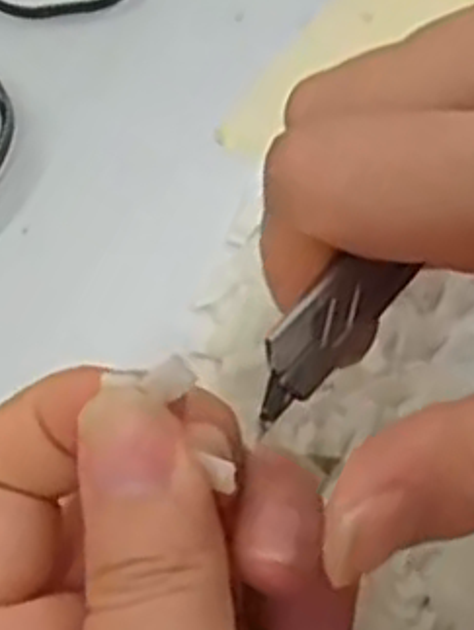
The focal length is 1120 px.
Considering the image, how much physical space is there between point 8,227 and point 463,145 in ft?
0.451

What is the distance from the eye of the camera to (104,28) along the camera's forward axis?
286 millimetres

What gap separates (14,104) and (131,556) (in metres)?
0.151

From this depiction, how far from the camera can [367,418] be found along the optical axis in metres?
0.241

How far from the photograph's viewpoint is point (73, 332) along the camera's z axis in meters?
0.254

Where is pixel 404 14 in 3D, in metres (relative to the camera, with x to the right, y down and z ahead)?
(0.044, -0.079, 0.288)

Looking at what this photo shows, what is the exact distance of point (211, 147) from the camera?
27.3cm

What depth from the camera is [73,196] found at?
10.53 inches

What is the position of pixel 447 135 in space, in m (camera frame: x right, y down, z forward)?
(0.030, -0.026, 0.158)

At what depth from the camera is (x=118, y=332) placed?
25.5 centimetres

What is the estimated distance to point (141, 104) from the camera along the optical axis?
0.277 meters

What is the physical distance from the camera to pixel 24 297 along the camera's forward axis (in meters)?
0.257

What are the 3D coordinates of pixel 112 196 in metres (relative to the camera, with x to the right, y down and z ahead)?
(-0.030, -0.029, 0.268)

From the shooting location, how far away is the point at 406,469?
0.513ft
